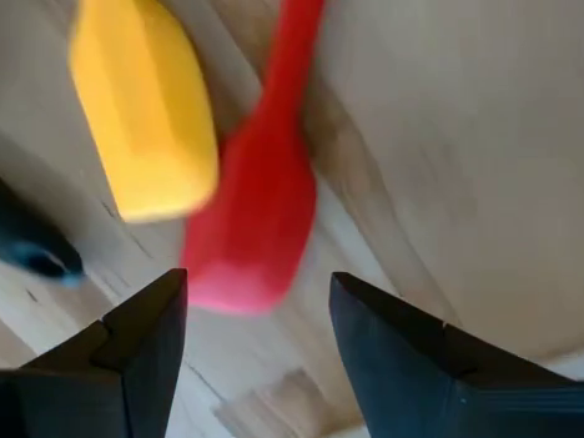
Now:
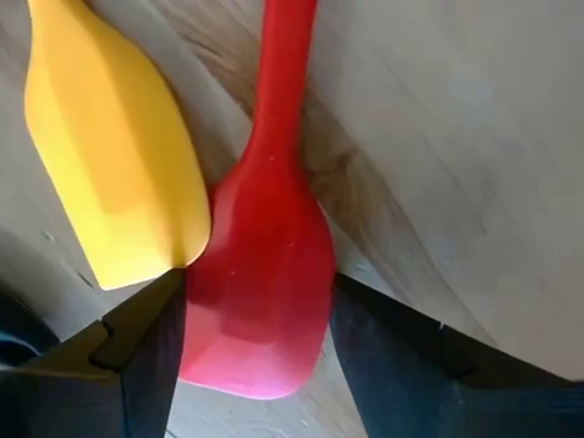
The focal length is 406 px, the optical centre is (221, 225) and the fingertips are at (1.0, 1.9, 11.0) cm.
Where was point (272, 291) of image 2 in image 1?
[263, 228]
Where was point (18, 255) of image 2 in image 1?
[52, 185]
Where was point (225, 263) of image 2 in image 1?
[228, 204]
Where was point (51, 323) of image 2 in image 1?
[74, 243]
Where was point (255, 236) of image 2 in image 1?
[255, 185]
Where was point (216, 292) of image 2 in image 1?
[217, 225]
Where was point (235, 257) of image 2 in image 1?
[236, 200]
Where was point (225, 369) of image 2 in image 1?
[217, 290]
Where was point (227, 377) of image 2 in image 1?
[218, 297]
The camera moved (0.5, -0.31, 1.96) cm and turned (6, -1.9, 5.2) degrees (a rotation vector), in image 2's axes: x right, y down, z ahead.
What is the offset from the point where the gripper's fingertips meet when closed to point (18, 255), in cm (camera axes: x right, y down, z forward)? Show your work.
Same point in image 1: (52, 185)
Lens distortion: small
With the camera's turn undone = (52, 185) rotated by (-6, 1.9, -5.2) degrees = (67, 242)
Disparity in x = 67 - 18 = 49 px
Pixels from centre = 67 - 221 = -154 px
Depth = (focal length · move right - pixels from centre · move ahead) / disparity = (406 · 0.5 - (-154) · 1.96) / 49 = (203 - (-301.84)) / 49 = 504.84 / 49 = 10.3 cm
Right of the camera = (x - centre x) · depth / focal length = (18 - 221) · 10.3 / 406 = -5.2 cm
Down from the camera = (y - centre y) · depth / focal length = (255 - 225) · 10.3 / 406 = 0.8 cm
Offset = (right, down, depth) - fingertips = (-5.2, 0.8, 10.3) - (1.0, 1.9, 11.0) = (-6.2, -1.1, -0.7) cm
Between the fingers? no
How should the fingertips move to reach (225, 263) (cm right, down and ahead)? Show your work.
Same point in image 1: (228, 204)
Lens distortion: small
With the camera's turn undone = (228, 204) rotated by (-6, 1.9, -5.2) degrees = (241, 245)
Disparity in y = 245 - 263 = -18 px
Pixels from centre = 245 - 225 = 20 px
Depth = (focal length · move down - pixels from centre · move ahead) / disparity = (406 · (-0.31) - 20 · 1.96) / (-18) = (-125.86 - 39.2) / (-18) = -165.06 / (-18) = 9.2 cm
Right of the camera = (x - centre x) · depth / focal length = (225 - 221) · 9.2 / 406 = 0.1 cm
Down from the camera = (y - centre y) · depth / focal length = (263 - 225) · 9.2 / 406 = 0.9 cm
Offset = (right, down, depth) - fingertips = (0.1, 0.9, 9.2) - (1.0, 1.9, 11.0) = (-0.9, -1.0, -1.8) cm
Between the fingers? maybe
